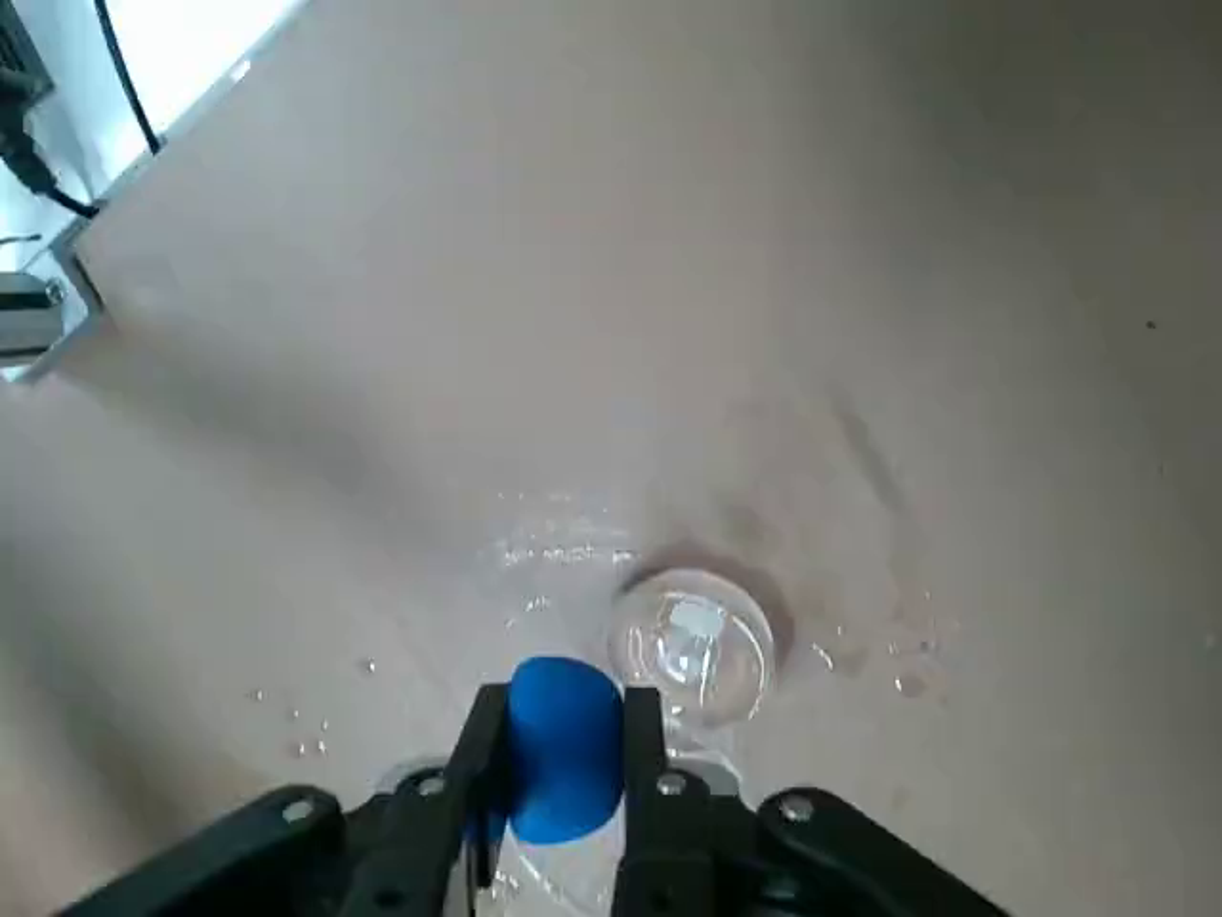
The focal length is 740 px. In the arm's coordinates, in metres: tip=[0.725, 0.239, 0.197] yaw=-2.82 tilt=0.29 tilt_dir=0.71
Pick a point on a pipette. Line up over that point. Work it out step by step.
Pipette: at (560, 751)
Where the gripper would land: (573, 720)
Offset right in the picture ≈ 0.006 m
Offset up in the picture ≈ 0.009 m, ignoring height (the point only appears below the landing spot because of the viewpoint)
Picture right, in the arm's axes = (cos(yaw), sin(yaw)) = (cos(-2.82), sin(-2.82)) = (-0.949, -0.316)
Picture up, in the arm's axes = (-sin(yaw), cos(yaw)) = (0.316, -0.949)
Move = offset right · picture right + offset up · picture up = 0.006 · (-0.949, -0.316) + 0.009 · (0.316, -0.949) = (-0.003, -0.010) m
New position = tip + move = (0.725, 0.239) + (-0.003, -0.010) = (0.722, 0.229) m
Distance to move = √((-0.003)² + (-0.010)²) = 0.010 m
Lined up already (within 0.02 m)? 0.010 < 0.02, so yes
